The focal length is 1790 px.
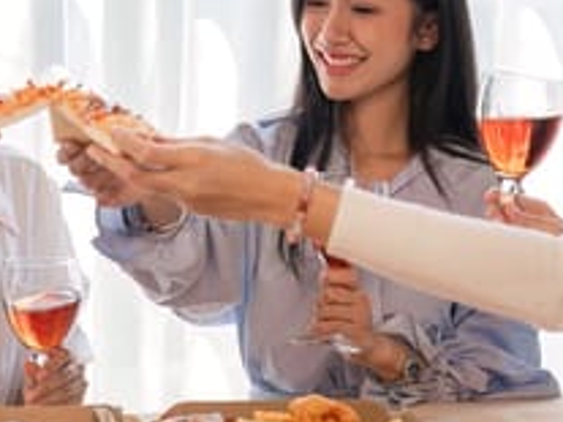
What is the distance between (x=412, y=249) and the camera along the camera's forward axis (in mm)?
2024

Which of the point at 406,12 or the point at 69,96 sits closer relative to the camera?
the point at 69,96

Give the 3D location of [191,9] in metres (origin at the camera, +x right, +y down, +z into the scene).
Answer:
(-0.20, -0.44, 3.88)

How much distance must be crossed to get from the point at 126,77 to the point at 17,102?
1.64 metres

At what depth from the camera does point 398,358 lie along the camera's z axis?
8.57ft

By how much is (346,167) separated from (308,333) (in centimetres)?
41

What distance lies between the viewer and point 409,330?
8.75ft

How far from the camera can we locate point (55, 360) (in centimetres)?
235

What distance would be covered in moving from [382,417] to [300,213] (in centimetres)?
30

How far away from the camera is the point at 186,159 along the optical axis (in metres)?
2.09

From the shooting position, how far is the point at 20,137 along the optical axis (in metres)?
3.83

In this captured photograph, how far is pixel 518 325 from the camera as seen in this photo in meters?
2.77

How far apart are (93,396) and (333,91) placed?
128cm

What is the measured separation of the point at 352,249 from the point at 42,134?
1.87 meters

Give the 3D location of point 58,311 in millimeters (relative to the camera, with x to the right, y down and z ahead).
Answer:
(-256, 116, 2058)

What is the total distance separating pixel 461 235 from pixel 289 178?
0.21 meters

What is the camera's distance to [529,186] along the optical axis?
4.08 meters

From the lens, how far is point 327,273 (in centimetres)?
253

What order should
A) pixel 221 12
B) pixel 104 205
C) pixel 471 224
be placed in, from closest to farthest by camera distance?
pixel 471 224
pixel 104 205
pixel 221 12

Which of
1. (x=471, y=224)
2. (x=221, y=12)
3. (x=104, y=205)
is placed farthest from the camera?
(x=221, y=12)

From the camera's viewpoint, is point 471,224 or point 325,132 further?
point 325,132

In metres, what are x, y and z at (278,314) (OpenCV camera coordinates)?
(0.00, 0.16, 2.86)

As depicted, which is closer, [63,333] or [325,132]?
[63,333]
